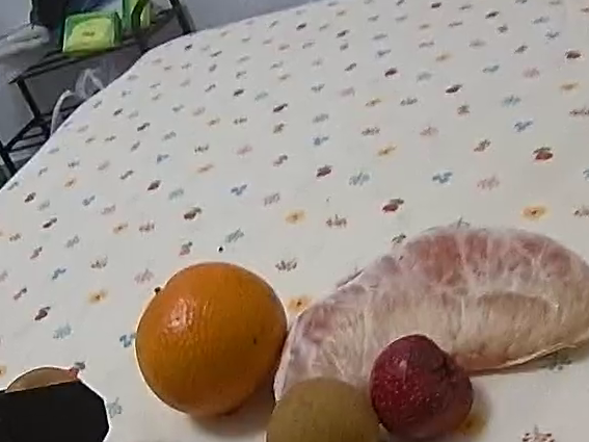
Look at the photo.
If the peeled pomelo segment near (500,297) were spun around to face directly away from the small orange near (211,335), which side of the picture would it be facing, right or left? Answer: Right
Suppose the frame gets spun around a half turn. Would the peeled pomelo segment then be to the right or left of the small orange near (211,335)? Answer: Left
